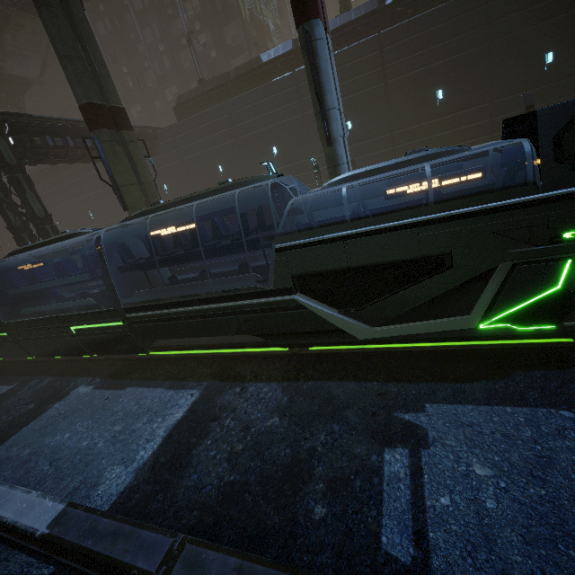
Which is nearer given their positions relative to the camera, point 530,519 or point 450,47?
point 530,519

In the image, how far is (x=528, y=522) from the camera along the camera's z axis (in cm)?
449

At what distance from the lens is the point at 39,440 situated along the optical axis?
9742 mm

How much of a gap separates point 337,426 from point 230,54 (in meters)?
39.2

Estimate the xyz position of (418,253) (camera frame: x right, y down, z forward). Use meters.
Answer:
(2.92, -0.75, 6.42)

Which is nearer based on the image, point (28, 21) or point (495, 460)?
point (495, 460)

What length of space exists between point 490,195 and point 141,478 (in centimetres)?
1021

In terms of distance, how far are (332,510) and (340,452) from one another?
1212 mm

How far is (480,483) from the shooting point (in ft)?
16.9

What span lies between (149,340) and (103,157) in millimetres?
9003

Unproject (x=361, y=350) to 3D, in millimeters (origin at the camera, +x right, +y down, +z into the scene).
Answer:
(2403, 2053, 9320)

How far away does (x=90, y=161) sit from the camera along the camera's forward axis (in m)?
22.5

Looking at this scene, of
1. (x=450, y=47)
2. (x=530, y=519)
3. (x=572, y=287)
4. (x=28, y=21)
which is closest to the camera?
(x=530, y=519)

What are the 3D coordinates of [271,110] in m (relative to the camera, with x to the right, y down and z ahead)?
(-1.24, -13.95, 22.72)

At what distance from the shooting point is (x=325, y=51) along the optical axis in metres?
9.48

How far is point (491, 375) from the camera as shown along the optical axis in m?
7.30

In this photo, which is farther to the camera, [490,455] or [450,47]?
[450,47]

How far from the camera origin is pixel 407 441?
6.25m

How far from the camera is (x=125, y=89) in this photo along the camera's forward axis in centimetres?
3597

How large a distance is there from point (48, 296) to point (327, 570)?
17.8m

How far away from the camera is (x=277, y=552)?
196 inches

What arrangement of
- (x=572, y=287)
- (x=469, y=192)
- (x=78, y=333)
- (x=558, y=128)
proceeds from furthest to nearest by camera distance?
(x=78, y=333) → (x=469, y=192) → (x=572, y=287) → (x=558, y=128)

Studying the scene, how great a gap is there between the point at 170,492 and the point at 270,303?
16.7 ft
